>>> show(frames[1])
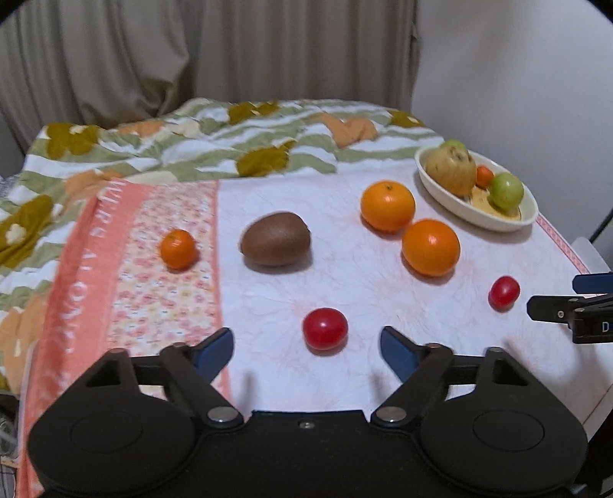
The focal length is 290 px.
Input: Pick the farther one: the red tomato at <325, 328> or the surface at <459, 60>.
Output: The surface at <459, 60>
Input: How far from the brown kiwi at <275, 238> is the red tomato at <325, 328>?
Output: 90 millimetres
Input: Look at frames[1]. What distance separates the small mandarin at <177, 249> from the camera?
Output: 241 millimetres
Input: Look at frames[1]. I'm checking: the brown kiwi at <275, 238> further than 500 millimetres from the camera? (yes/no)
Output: No
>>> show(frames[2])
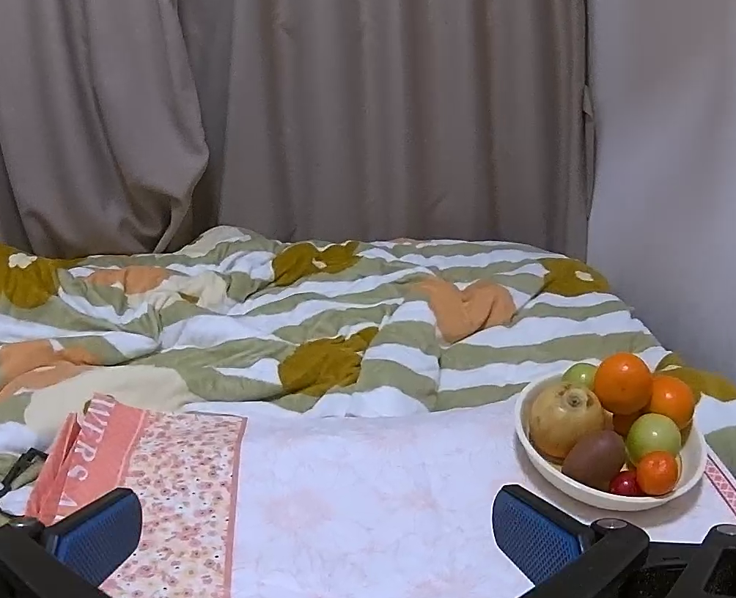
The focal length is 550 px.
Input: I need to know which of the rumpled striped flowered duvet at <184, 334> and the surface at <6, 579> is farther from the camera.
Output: The rumpled striped flowered duvet at <184, 334>
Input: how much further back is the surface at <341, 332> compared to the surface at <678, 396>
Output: 589 millimetres
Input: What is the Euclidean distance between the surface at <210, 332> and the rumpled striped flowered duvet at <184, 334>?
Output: 59 millimetres
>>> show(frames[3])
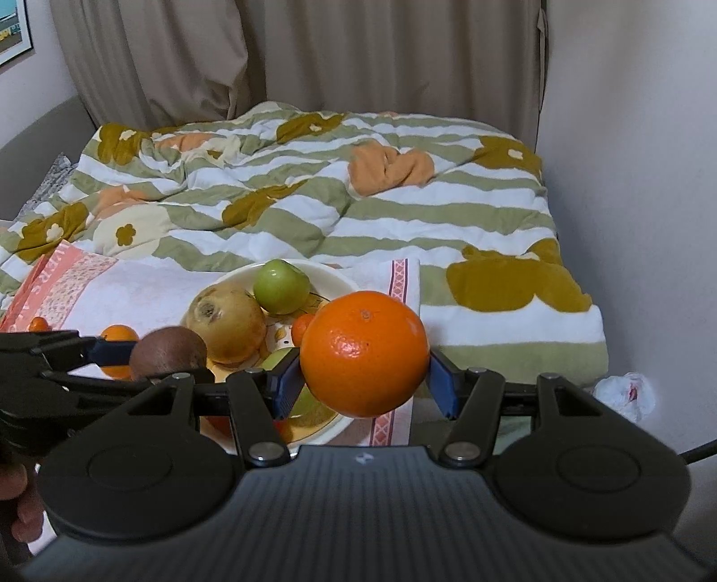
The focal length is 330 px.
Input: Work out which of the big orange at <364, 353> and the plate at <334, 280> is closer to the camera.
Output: The big orange
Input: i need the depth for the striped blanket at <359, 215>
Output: 749 millimetres
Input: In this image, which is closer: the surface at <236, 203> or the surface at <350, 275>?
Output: The surface at <350, 275>
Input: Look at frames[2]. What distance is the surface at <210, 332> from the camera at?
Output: 1022 millimetres
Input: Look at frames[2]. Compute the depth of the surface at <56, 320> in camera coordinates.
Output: 993 millimetres
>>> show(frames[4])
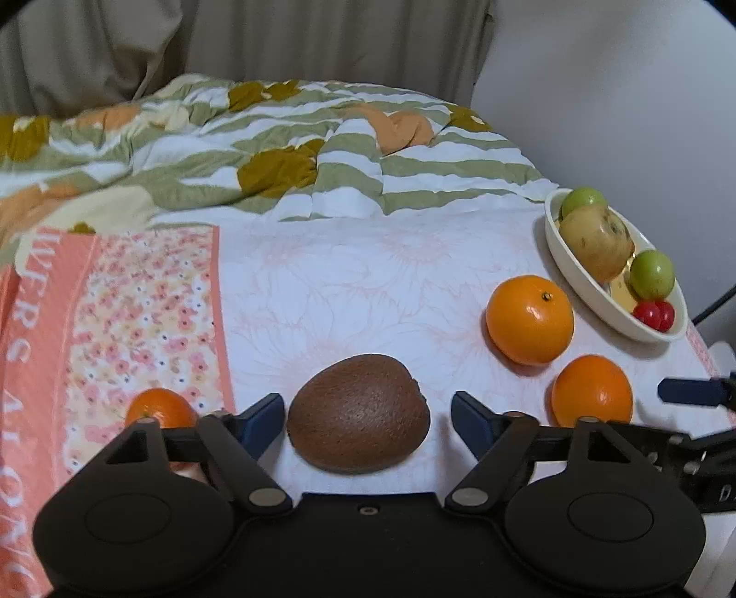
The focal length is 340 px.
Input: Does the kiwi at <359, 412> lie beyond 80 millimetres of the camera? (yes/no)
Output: Yes
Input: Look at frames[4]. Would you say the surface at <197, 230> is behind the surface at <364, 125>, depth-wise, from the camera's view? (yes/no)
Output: No
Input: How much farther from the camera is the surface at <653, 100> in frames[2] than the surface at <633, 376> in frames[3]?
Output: 684 millimetres
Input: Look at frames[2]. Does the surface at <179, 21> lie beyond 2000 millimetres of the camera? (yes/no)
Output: No
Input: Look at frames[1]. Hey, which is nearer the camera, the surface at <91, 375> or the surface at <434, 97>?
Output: The surface at <91, 375>
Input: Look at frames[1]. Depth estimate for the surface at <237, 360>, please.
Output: 200 millimetres
